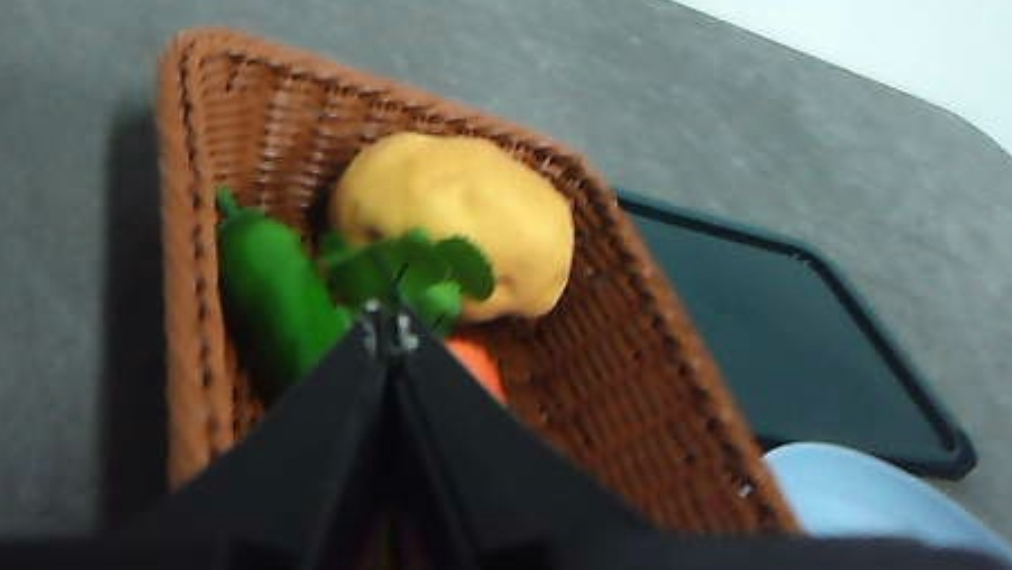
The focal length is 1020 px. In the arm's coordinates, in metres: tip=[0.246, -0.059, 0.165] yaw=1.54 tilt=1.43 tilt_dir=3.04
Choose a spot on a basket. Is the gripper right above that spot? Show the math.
Basket: pixel (205, 268)
Going straight down, the gripper lands: below the image
Error right in the image ≈ -0.009 m
Error up in the image ≈ 0.123 m
Image right, in the arm's axes = (cos(yaw), sin(yaw)) = (cos(1.54), sin(1.54)) = (0.031, 1.000)
Image up, in the arm's axes = (-sin(yaw), cos(yaw)) = (-1.000, 0.031)
Move = error right × image right + error up × image up = -0.009 × (0.031, 1.000) + 0.123 × (-1.000, 0.031) = (-0.123, -0.005) m
Goal = tip + move = (0.246, -0.059) + (-0.123, -0.005) = (0.123, -0.064) m
Distance to move = √((-0.123)² + (-0.005)²) = 0.123 m
Lined up (within 0.02 m)? 0.123 ≥ 0.02, so no
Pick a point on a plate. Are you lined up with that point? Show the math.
Plate: pixel (880, 494)
Going straight down, the gripper lands: below the image
Error right in the image ≈ 0.298 m
Error up in the image ≈ 0.198 m
Image right, in the arm's axes = (cos(yaw), sin(yaw)) = (cos(1.54), sin(1.54)) = (0.031, 1.000)
Image up, in the arm's axes = (-sin(yaw), cos(yaw)) = (-1.000, 0.031)
Move = error right × image right + error up × image up = 0.298 × (0.031, 1.000) + 0.198 × (-1.000, 0.031) = (-0.189, 0.304) m
Goal = tip + move = (0.246, -0.059) + (-0.189, 0.304) = (0.057, 0.245) m
Distance to move = √((-0.189)² + 0.304²) = 0.358 m
Lined up (within 0.02 m)? 0.358 ≥ 0.02, so no
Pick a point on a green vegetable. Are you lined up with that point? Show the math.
Green vegetable: pixel (272, 290)
Going straight down, the gripper lands: below the image
Error right in the image ≈ 0.015 m
Error up in the image ≈ 0.140 m
Image right, in the arm's axes = (cos(yaw), sin(yaw)) = (cos(1.54), sin(1.54)) = (0.031, 1.000)
Image up, in the arm's axes = (-sin(yaw), cos(yaw)) = (-1.000, 0.031)
Move = error right × image right + error up × image up = 0.015 × (0.031, 1.000) + 0.140 × (-1.000, 0.031) = (-0.140, 0.019) m
Goal = tip + move = (0.246, -0.059) + (-0.140, 0.019) = (0.106, -0.040) m
Distance to move = √((-0.140)² + 0.019²) = 0.141 m
Lined up (within 0.02 m)? 0.141 ≥ 0.02, so no
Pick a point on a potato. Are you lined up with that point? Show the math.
Potato: pixel (454, 223)
Going straight down, the gripper lands: below the image
Error right in the image ≈ 0.067 m
Error up in the image ≈ 0.183 m
Image right, in the arm's axes = (cos(yaw), sin(yaw)) = (cos(1.54), sin(1.54)) = (0.031, 1.000)
Image up, in the arm's axes = (-sin(yaw), cos(yaw)) = (-1.000, 0.031)
Move = error right × image right + error up × image up = 0.067 × (0.031, 1.000) + 0.183 × (-1.000, 0.031) = (-0.181, 0.073) m
Goal = tip + move = (0.246, -0.059) + (-0.181, 0.073) = (0.065, 0.014) m
Distance to move = √((-0.181)² + 0.073²) = 0.195 m
Lined up (within 0.02 m)? 0.195 ≥ 0.02, so no
